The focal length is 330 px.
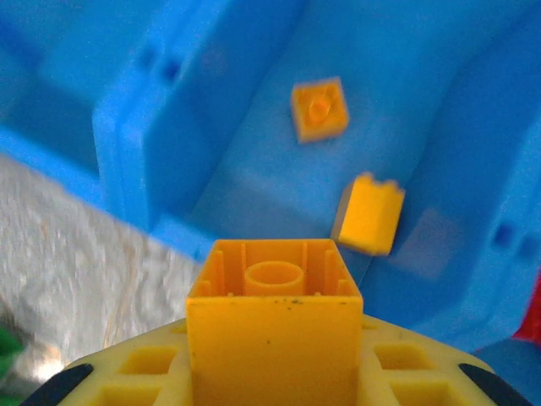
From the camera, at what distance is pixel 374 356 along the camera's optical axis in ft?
0.22

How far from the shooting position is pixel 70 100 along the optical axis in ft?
0.78

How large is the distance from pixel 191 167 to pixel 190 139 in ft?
0.08

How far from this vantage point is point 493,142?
148mm

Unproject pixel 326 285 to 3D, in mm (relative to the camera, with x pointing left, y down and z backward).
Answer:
(-14, 21, -85)

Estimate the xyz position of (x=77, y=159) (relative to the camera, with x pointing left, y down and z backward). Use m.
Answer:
(0.136, -0.031, -0.230)

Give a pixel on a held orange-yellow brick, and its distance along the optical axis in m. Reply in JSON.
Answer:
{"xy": [275, 326], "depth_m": 0.058}

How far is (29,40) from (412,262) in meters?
0.28

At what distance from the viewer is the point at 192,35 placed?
129 mm

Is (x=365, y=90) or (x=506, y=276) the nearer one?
(x=506, y=276)

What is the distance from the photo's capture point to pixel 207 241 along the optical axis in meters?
0.17

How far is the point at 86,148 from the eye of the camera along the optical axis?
0.23 metres

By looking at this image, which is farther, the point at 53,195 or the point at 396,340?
the point at 53,195

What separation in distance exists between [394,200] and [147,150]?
0.469 feet

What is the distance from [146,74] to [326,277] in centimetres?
10.0

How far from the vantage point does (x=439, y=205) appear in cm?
16.9

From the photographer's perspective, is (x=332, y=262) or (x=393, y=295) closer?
(x=332, y=262)

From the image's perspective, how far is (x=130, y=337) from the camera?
21.7 cm
